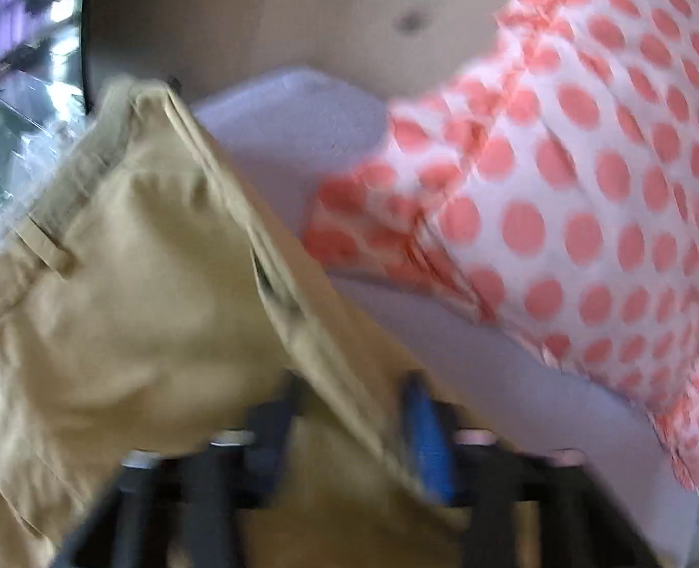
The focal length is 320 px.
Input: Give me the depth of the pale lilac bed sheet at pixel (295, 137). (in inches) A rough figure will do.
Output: 8 inches
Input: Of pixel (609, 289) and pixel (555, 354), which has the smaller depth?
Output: Pixel (609, 289)
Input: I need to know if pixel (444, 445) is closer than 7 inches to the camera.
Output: Yes
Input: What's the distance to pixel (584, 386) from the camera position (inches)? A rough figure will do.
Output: 8 inches
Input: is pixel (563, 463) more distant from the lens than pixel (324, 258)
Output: No
